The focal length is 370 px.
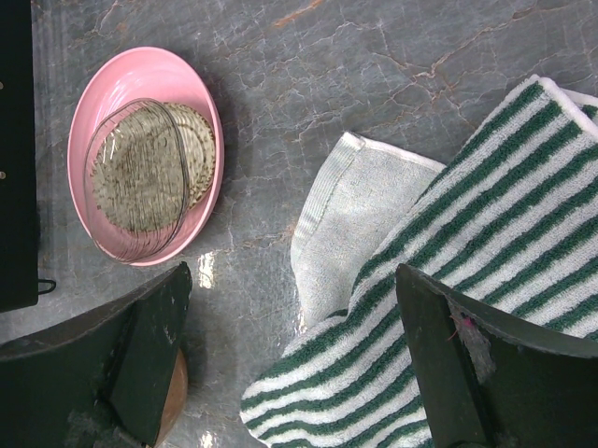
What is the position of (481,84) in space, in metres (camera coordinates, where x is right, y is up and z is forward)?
(0.119, 0.091, 0.233)

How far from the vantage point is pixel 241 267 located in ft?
1.06

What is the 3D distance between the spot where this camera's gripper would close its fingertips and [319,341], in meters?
0.09

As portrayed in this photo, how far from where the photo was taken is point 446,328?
0.10m

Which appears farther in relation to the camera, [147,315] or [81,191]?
[81,191]

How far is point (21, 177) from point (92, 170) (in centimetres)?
9.5

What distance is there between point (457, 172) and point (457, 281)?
6.8 cm

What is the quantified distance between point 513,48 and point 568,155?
2.99 inches

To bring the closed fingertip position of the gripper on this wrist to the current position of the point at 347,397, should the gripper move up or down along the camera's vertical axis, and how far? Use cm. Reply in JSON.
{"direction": "down", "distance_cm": 8.2}

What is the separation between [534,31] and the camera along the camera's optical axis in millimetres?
220

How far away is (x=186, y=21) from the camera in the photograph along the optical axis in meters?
0.34

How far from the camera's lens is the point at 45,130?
0.44 m

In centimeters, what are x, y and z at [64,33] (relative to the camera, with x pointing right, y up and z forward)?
(-26.8, 22.1, 41.7)

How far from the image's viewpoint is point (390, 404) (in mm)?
217

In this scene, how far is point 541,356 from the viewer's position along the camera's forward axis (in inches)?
2.44

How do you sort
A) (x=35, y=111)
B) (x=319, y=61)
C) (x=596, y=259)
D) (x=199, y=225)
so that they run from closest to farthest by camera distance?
1. (x=596, y=259)
2. (x=319, y=61)
3. (x=199, y=225)
4. (x=35, y=111)

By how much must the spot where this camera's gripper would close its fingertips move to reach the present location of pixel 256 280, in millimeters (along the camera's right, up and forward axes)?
(-33, -27, 167)

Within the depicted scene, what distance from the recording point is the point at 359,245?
10.07 inches

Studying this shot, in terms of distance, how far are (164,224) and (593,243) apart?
1.041 ft

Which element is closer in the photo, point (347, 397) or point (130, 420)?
point (130, 420)

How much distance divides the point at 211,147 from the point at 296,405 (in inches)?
8.43

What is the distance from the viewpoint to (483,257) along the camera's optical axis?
0.22 meters

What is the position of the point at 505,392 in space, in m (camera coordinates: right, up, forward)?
(0.042, -0.034, 0.073)

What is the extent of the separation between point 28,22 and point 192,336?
1.295ft

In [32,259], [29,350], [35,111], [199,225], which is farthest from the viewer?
[35,111]

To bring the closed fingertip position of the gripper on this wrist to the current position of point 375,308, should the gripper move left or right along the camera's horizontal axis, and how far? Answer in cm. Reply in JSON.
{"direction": "right", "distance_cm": 4.9}

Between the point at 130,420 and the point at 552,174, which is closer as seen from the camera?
the point at 130,420
